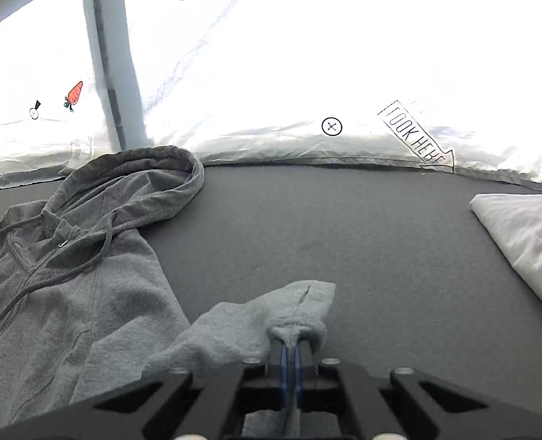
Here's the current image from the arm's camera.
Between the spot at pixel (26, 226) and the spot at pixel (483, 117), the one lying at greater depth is the spot at pixel (483, 117).
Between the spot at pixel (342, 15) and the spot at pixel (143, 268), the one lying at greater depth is the spot at pixel (342, 15).
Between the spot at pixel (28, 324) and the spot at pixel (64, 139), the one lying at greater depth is the spot at pixel (64, 139).
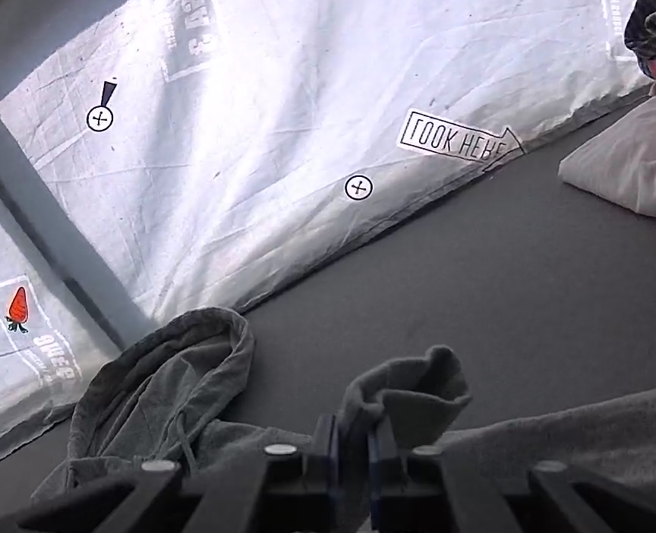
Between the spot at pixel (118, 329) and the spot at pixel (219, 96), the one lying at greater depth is the spot at pixel (118, 329).
